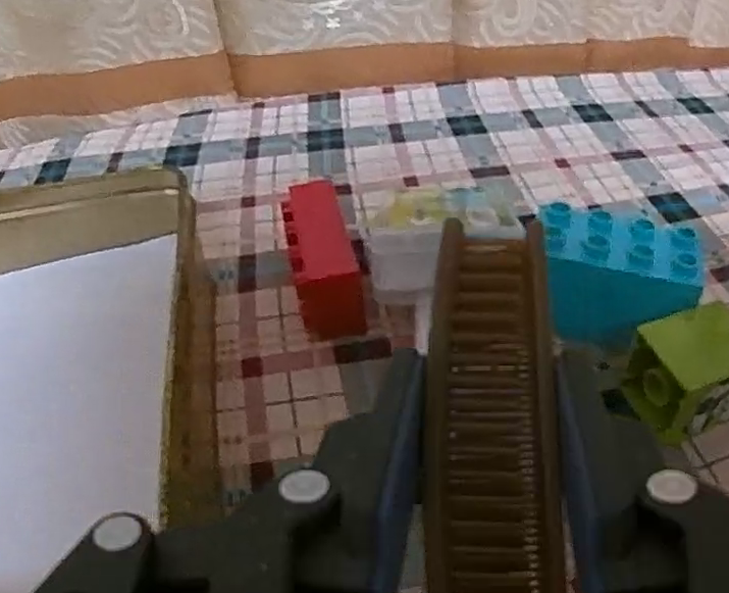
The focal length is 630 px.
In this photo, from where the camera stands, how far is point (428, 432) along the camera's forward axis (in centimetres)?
10.9

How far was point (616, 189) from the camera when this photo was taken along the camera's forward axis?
30.0 centimetres

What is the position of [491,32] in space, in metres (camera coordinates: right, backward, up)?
(0.082, -0.384, 0.176)

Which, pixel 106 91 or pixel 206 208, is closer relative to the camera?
pixel 206 208

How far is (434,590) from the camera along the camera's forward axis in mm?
94

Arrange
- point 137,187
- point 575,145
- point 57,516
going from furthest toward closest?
point 575,145
point 137,187
point 57,516

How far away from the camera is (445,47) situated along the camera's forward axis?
0.386m

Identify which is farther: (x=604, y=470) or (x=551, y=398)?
(x=551, y=398)

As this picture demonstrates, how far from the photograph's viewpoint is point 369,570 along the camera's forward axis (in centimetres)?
7.4

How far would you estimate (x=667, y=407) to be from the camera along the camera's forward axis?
181 mm

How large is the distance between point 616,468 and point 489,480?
0.026 metres

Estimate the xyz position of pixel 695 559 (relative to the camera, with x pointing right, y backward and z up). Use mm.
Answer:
(37, -62, -33)

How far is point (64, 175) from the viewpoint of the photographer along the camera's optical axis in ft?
1.113

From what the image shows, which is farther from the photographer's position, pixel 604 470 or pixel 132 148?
pixel 132 148

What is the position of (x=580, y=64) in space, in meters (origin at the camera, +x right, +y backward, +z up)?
(0.153, -0.407, 0.166)

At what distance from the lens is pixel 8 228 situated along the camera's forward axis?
9.77 inches

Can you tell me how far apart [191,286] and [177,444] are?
69mm

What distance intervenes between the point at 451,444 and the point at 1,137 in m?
0.417

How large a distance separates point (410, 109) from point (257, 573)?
34.3cm

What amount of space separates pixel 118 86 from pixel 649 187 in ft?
1.095

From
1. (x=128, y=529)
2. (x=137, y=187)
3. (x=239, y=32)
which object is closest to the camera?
(x=128, y=529)

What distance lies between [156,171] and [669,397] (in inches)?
8.03

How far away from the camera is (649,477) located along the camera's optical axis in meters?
0.078
